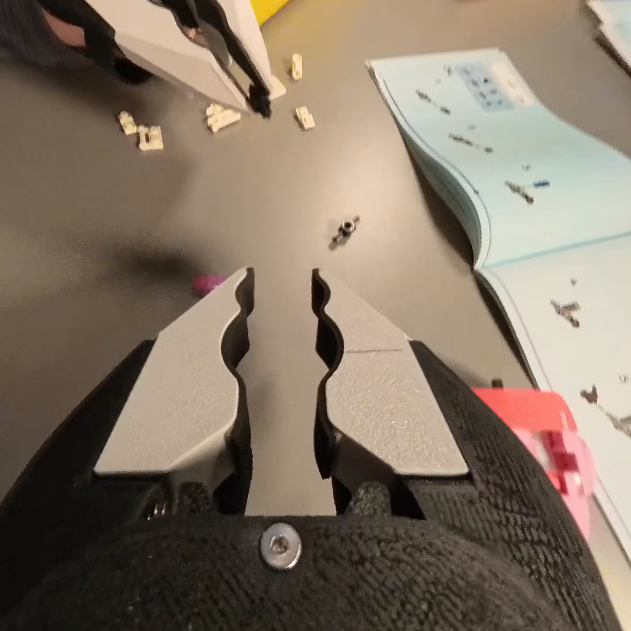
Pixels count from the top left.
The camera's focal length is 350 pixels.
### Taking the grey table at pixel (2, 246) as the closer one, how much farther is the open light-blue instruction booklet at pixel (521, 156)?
6.3 cm

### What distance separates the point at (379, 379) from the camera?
8.5 cm

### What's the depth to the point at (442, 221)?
23.2 cm

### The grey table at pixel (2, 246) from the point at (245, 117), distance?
17.1 cm

